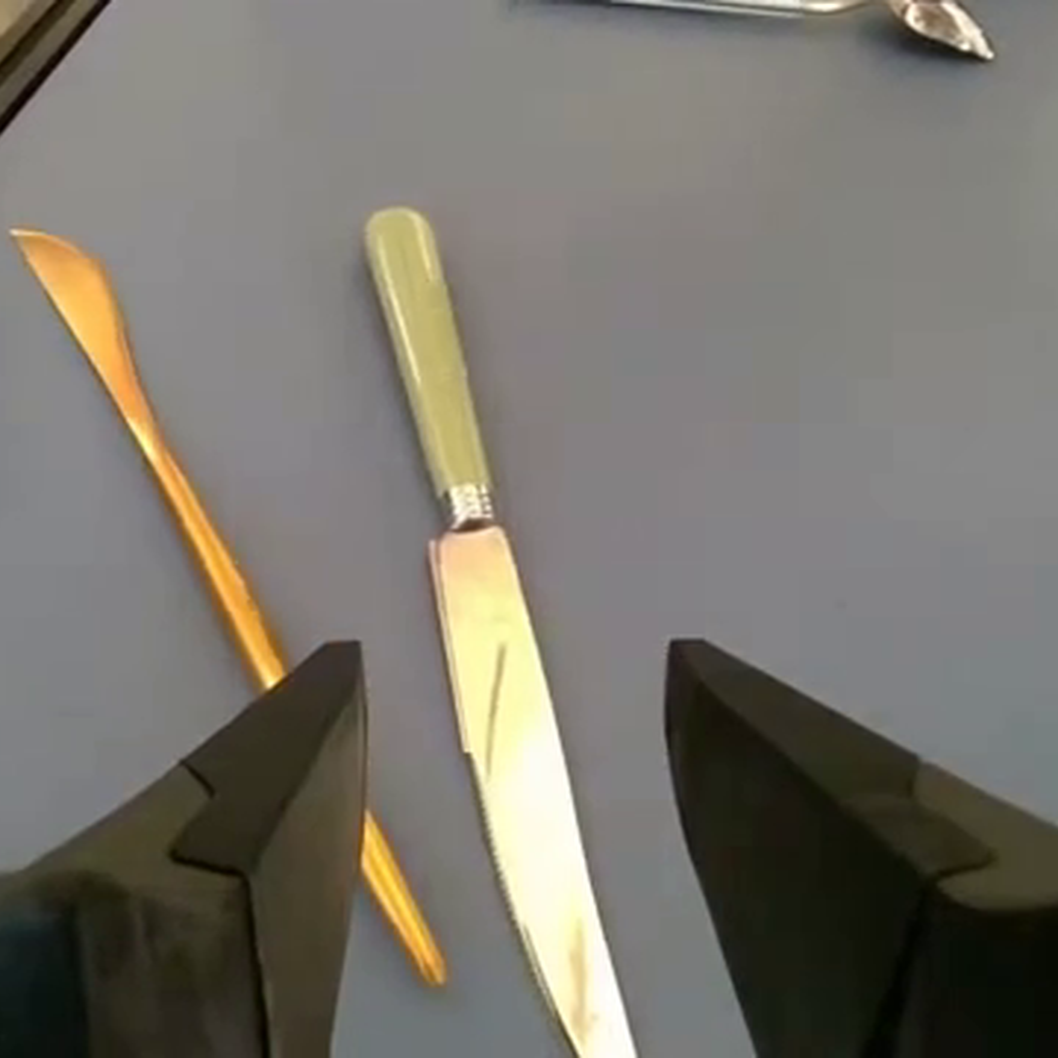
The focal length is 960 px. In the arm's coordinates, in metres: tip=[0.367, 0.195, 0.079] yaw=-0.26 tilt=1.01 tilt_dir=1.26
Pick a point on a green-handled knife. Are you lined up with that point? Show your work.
Green-handled knife: at (468, 559)
Where the gripper would land if it went straight down: (441, 899)
Offset right in the picture ≈ 0.006 m
Offset up in the picture ≈ 0.074 m
Picture right, in the arm's axes = (cos(yaw), sin(yaw)) = (cos(-0.26), sin(-0.26)) = (0.966, -0.257)
Picture up, in the arm's axes = (-sin(yaw), cos(yaw)) = (0.257, 0.966)
Move = offset right × picture right + offset up × picture up = 0.006 × (0.966, -0.257) + 0.074 × (0.257, 0.966) = (0.025, 0.070) m
Goal = tip + move = (0.367, 0.195) + (0.025, 0.070) = (0.392, 0.265) m
Distance to move = √(0.025² + 0.070²) = 0.074 m
Lined up (within 0.02 m)? 0.074 ≥ 0.02, so no
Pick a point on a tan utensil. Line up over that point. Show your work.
Tan utensil: at (189, 530)
Where the gripper would land if it went straight down: (441, 899)
Offset right in the picture ≈ -0.058 m
Offset up in the picture ≈ 0.077 m
Picture right, in the arm's axes = (cos(yaw), sin(yaw)) = (cos(-0.26), sin(-0.26)) = (0.966, -0.257)
Picture up, in the arm's axes = (-sin(yaw), cos(yaw)) = (0.257, 0.966)
Move = offset right × picture right + offset up × picture up = -0.058 × (0.966, -0.257) + 0.077 × (0.257, 0.966) = (-0.036, 0.089) m
Goal = tip + move = (0.367, 0.195) + (-0.036, 0.089) = (0.331, 0.284) m
Distance to move = √((-0.036)² + 0.089²) = 0.096 m
Lined up before moving (within 0.02 m)? 0.096 ≥ 0.02, so no
